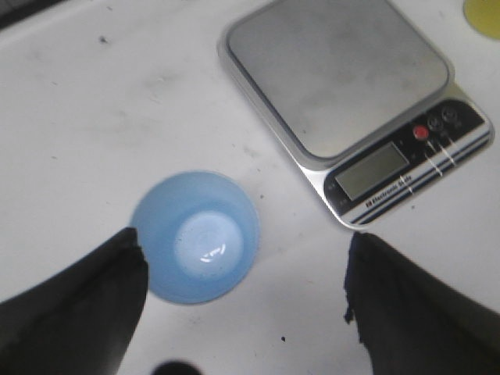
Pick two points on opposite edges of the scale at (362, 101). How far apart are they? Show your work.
Actual size ~ 14.3 cm
Edges: (281, 141), (423, 38)
Size in pixels = sqrt((423 - 281)**2 + (141 - 38)**2) = 175 px
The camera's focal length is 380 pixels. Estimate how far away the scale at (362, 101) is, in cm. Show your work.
Distance = focal length * actual size / size in pixels = 380 * 14.3 / 175 = 31.1 cm
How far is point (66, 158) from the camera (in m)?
0.317
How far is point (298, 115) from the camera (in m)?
0.286
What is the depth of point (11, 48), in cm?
34.9
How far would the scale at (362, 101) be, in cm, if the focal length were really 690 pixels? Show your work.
Distance = focal length * actual size / size in pixels = 690 * 14.3 / 175 = 56.4 cm
